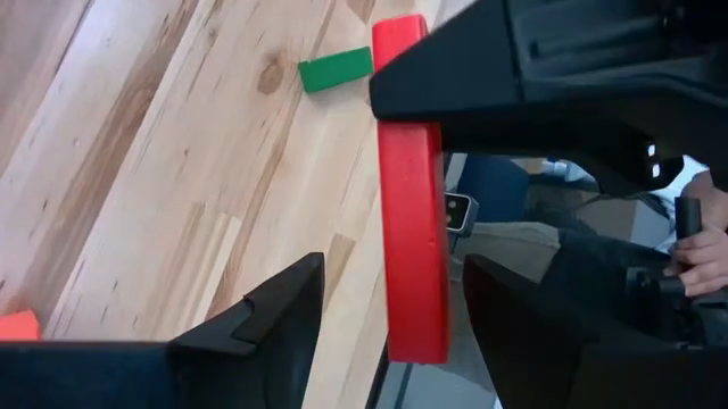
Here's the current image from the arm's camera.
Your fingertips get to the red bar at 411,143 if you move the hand 3 mm to the right, 37 mm up and 8 mm forward.
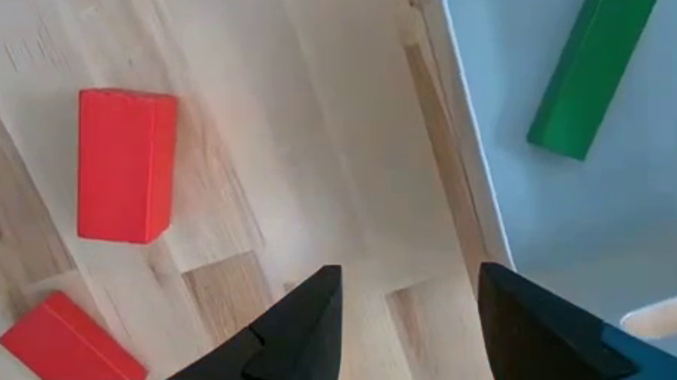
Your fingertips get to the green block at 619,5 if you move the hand 96 mm to the right, 61 mm up and 128 mm forward.
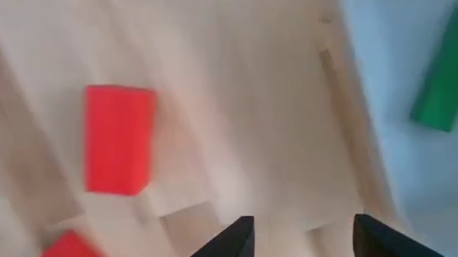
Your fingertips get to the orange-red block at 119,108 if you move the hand 96 mm to the left, 19 mm up and 94 mm forward.
